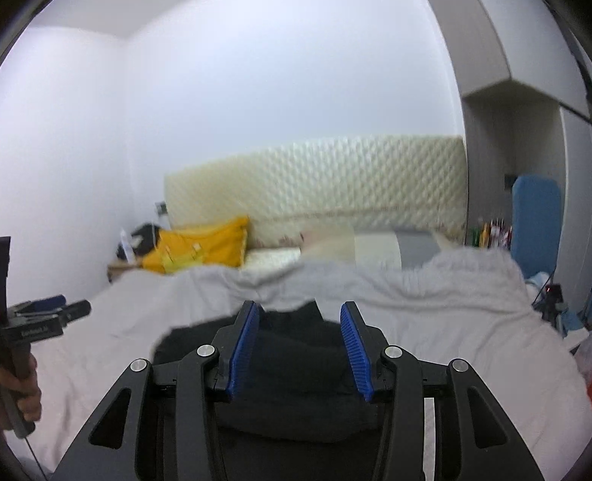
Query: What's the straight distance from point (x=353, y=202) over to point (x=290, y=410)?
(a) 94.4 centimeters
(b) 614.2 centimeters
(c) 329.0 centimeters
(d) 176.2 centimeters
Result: a
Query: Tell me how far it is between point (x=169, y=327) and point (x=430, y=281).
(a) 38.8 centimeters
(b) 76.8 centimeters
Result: b
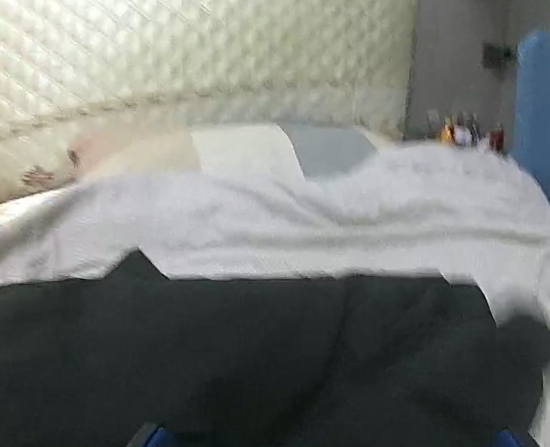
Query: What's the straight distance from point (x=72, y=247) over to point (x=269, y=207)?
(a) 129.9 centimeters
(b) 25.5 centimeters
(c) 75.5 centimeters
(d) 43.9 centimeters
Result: b
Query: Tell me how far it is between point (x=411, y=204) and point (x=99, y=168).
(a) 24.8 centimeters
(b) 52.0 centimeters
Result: b
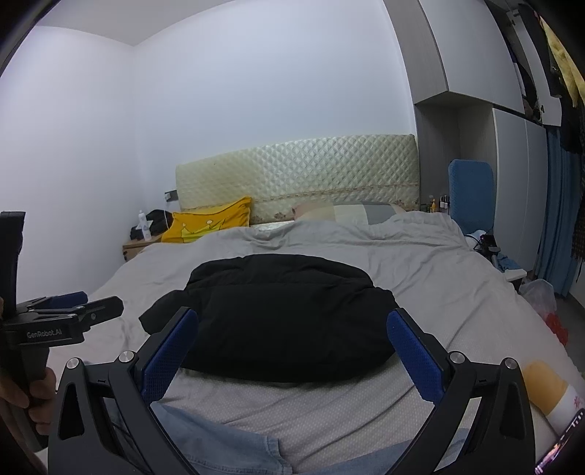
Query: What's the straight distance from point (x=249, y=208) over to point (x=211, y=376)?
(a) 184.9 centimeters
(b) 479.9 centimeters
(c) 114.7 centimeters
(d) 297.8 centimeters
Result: c
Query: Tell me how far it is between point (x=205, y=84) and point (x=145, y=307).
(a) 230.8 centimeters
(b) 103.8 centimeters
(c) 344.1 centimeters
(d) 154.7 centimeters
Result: d
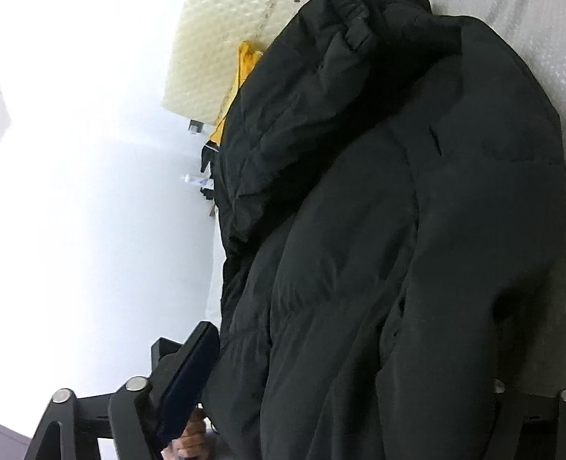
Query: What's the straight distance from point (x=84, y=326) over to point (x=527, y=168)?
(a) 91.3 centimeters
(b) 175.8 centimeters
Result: b
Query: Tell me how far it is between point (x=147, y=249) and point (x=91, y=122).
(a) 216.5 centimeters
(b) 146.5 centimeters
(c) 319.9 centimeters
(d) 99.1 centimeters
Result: d
